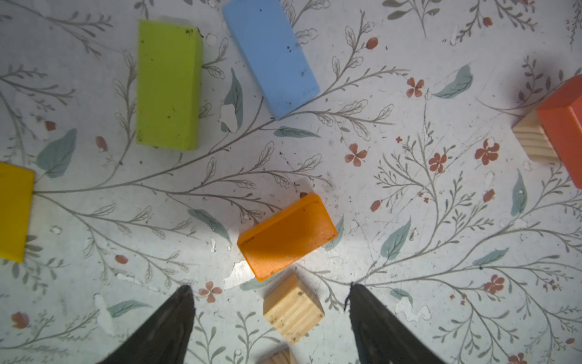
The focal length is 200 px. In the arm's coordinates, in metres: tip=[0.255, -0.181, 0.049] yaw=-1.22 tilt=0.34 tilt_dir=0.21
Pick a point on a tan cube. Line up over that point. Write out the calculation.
Tan cube: at (292, 307)
Going straight down, the gripper lands at: (269, 259)
Error right in the picture ≈ 0.015 m
Error up in the picture ≈ -0.032 m
Picture right, in the arm's axes = (cos(yaw), sin(yaw)) = (cos(-1.22), sin(-1.22)) = (0.344, -0.939)
Picture up, in the arm's axes = (-sin(yaw), cos(yaw)) = (0.939, 0.344)
Move = error right × picture right + error up × picture up = 0.015 × (0.344, -0.939) + (-0.032) × (0.939, 0.344) = (-0.025, -0.025) m
Goal = tip + move = (0.255, -0.181) + (-0.025, -0.025) = (0.230, -0.206) m
Distance to move = √((-0.025)² + (-0.025)²) = 0.035 m
Lined up already (within 0.02 m)? 0.035 ≥ 0.02, so no
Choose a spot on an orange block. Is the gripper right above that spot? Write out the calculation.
Orange block: at (286, 236)
Going straight down, the gripper lands at: (269, 259)
Error right in the picture ≈ 0.011 m
Error up in the picture ≈ 0.014 m
Picture right, in the arm's axes = (cos(yaw), sin(yaw)) = (cos(-1.22), sin(-1.22)) = (0.344, -0.939)
Picture up, in the arm's axes = (-sin(yaw), cos(yaw)) = (0.939, 0.344)
Move = error right × picture right + error up × picture up = 0.011 × (0.344, -0.939) + 0.014 × (0.939, 0.344) = (0.017, -0.006) m
Goal = tip + move = (0.255, -0.181) + (0.017, -0.006) = (0.272, -0.187) m
Distance to move = √(0.017² + (-0.006)²) = 0.018 m
Lined up (within 0.02 m)? 0.018 < 0.02, so yes
